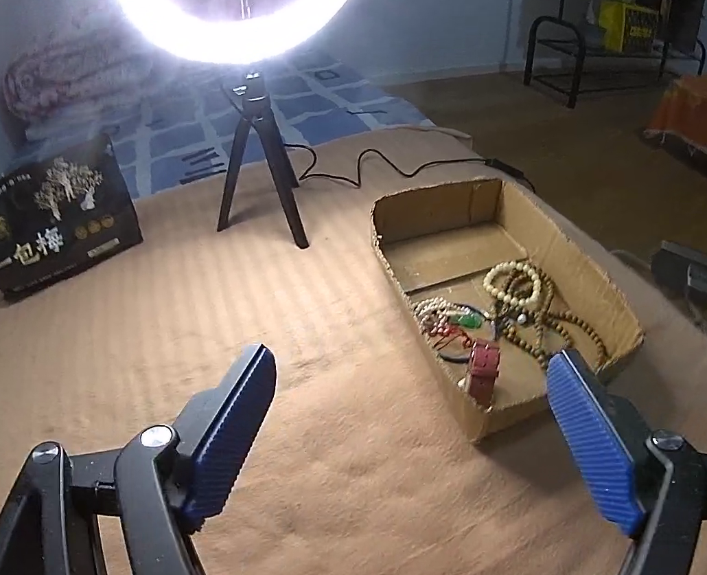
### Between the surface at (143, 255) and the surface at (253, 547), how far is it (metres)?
0.394 metres.

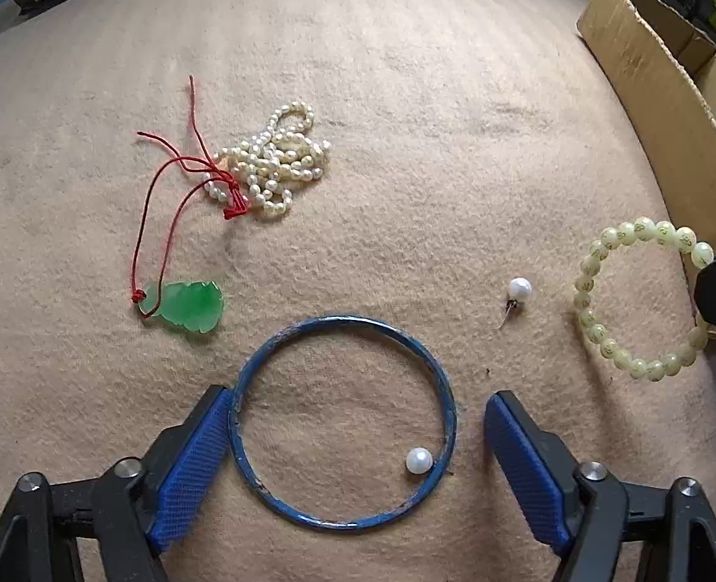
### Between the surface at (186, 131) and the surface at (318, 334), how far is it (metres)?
0.109 metres.

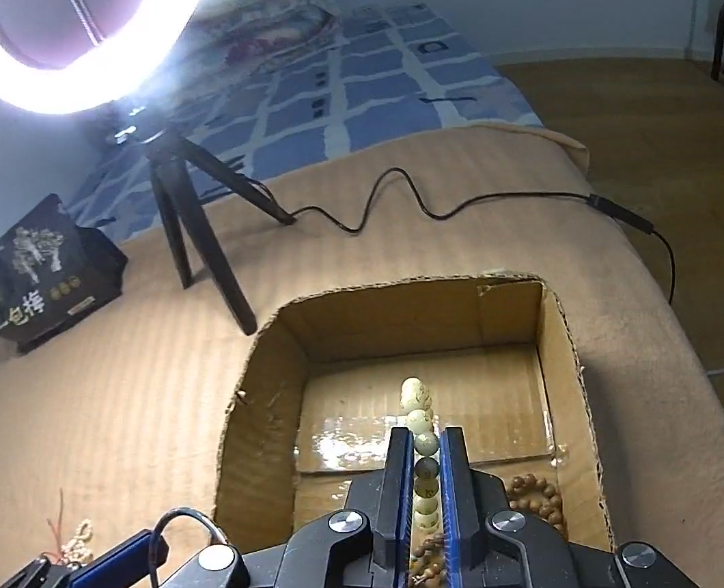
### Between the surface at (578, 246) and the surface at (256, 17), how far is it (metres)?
0.914 metres.

